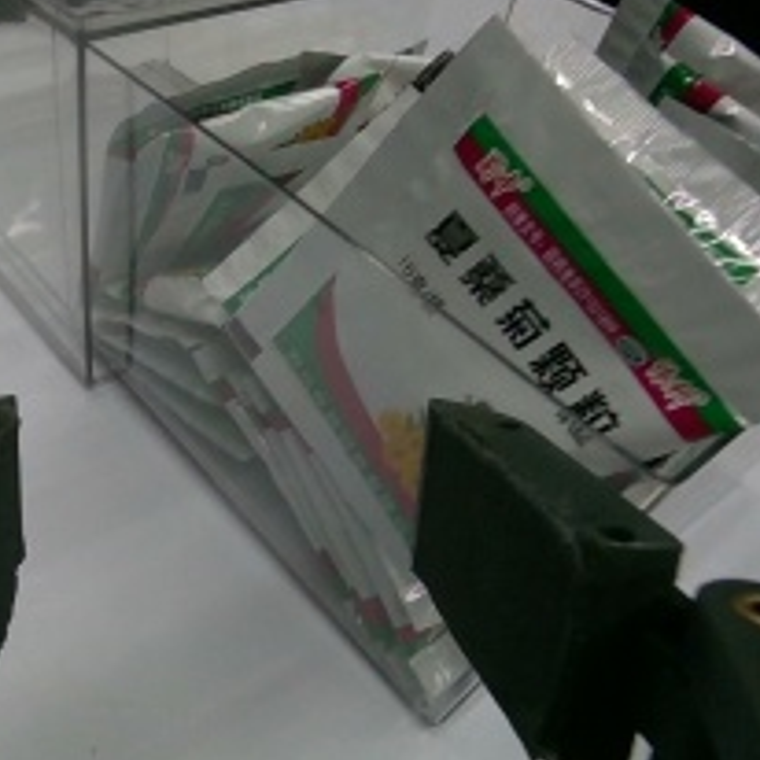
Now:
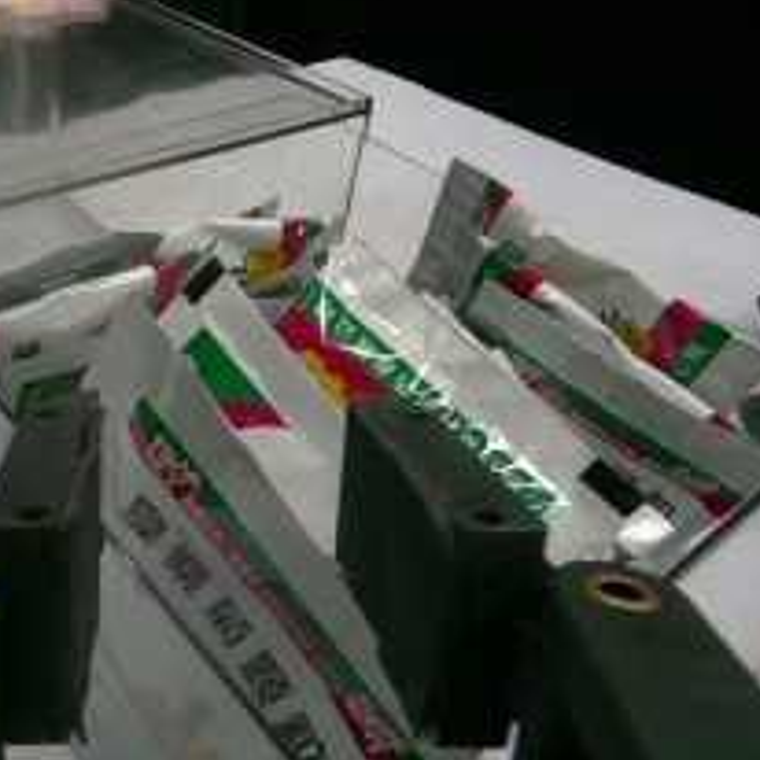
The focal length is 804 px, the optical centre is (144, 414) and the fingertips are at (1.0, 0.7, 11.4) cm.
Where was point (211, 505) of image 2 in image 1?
[537, 208]
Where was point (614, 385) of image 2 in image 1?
out of view
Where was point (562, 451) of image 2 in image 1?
out of view
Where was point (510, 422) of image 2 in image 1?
[717, 204]
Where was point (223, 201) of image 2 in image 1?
[375, 40]
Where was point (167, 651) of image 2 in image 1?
[454, 362]
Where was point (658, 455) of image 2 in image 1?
out of view
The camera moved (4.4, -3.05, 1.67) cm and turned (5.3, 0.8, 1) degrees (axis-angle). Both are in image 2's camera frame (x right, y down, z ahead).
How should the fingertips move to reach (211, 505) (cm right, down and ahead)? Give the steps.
Same point in image 1: (537, 208)
Lens distortion: small
Without the rotation = (537, 208) rotated by (-5.3, -0.8, -1) degrees = (513, 280)
Parallax in x = 513 - 211 = 302 px
Pixels from centre = 513 - 144 = 369 px
Depth = (focal length * move right - pixels from centre * move ahead) / parallax = (804 * 4.4 - 369 * 1.67) / 302 = (3537.6 - 616.23) / 302 = 2921.37 / 302 = 9.7 cm
Right of the camera = (x - centre x) * depth / focal length = (211 - 144) * 9.7 / 804 = 0.8 cm
Down from the camera = (y - centre y) * depth / focal length = (505 - 414) * 9.7 / 804 = 1.1 cm
Offset = (right, down, depth) - fingertips = (0.8, 1.1, 9.7) - (1.0, 0.7, 11.4) = (-0.2, 0.4, -1.7) cm
Between the fingers? yes
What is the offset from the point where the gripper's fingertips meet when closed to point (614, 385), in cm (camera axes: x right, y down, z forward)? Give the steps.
Same point in image 1: out of view, so can't triangulate
Estimated depth ~ 17.2 cm
Right of the camera = (x - centre x) * depth / focal length = (614 - 144) * 17.2 / 804 = 10.1 cm
Down from the camera = (y - centre y) * depth / focal length = (385 - 414) * 17.2 / 804 = -0.6 cm
Offset = (right, down, depth) - fingertips = (10.1, -0.6, 17.2) - (1.0, 0.7, 11.4) = (9.1, -1.3, 5.8) cm
Between the fingers? no
